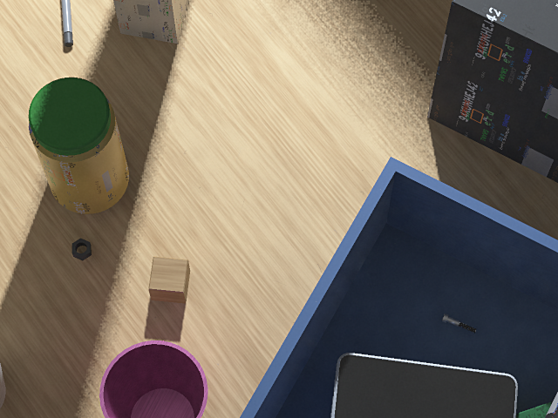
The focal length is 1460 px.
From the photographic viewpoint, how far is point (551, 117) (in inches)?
47.69

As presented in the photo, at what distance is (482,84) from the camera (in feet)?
4.018

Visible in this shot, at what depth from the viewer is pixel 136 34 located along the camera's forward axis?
1361 millimetres

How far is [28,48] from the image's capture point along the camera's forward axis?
1.361 meters

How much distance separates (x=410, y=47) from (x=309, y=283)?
25.1 cm

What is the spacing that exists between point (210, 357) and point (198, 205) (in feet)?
0.462

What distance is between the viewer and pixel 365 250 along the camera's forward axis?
1250 mm

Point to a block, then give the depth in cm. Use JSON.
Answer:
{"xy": [169, 279], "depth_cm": 124.4}

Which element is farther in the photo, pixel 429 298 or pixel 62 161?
pixel 429 298

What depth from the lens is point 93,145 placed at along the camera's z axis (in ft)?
3.872

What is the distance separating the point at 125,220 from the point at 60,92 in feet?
0.516

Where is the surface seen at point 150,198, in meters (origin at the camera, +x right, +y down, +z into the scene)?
(-0.115, -0.010, 1.305)

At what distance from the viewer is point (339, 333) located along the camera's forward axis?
125.4cm

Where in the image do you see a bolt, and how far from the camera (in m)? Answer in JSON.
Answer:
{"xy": [457, 323], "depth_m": 1.251}

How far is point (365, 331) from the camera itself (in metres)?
1.255

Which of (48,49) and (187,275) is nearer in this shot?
(187,275)

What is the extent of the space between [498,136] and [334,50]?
0.178 m

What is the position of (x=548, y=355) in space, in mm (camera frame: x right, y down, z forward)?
(231, 126, 1246)
